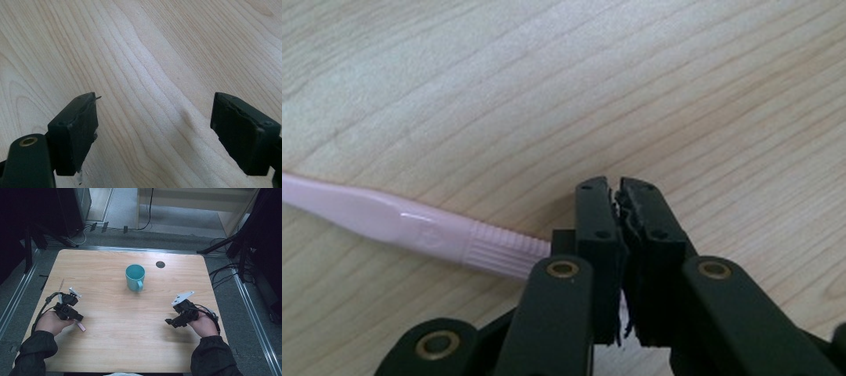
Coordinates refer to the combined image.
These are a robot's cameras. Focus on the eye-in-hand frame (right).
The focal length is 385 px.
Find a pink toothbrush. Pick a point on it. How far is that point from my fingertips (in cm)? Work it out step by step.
Where the fingertips would meet: at (607, 230), depth ≈ 11.4 cm
Pink toothbrush: at (391, 219), depth ≈ 10.2 cm
Ahead = object depth - fingertip depth = 10.2 - 11.4 = -1.2 cm
Right of the fingertips ≈ -5.9 cm
Down from the fingertips ≈ -0.4 cm
Straight-line distance = sqrt(ahead^2 + right^2 + down^2) = sqrt((-1.2)^2 + (-5.9)^2 + (-0.4)^2) = 6.0 cm
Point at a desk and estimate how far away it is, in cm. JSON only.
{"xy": [774, 100], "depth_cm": 12.2}
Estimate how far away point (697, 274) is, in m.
0.071
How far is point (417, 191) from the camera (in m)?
0.103
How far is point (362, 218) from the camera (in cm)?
10.0
